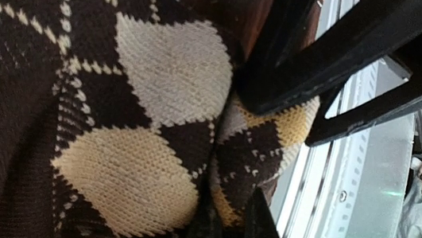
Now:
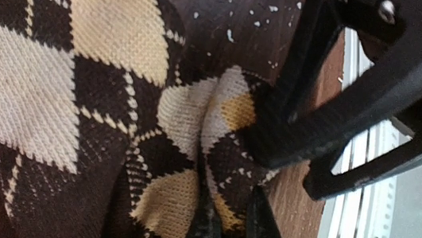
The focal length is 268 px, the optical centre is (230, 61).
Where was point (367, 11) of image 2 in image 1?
moved
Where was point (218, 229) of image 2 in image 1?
on the gripper
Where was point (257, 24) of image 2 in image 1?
out of view
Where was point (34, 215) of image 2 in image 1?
out of view
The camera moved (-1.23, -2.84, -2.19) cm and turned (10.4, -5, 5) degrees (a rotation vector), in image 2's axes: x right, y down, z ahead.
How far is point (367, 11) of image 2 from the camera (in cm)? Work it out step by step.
Same point in image 1: it moved, so can't triangulate
Estimated depth ~ 7.7 cm
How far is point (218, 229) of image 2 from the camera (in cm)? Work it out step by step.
Same point in image 1: it moves with the camera, so can't triangulate
Estimated depth ~ 6.5 cm
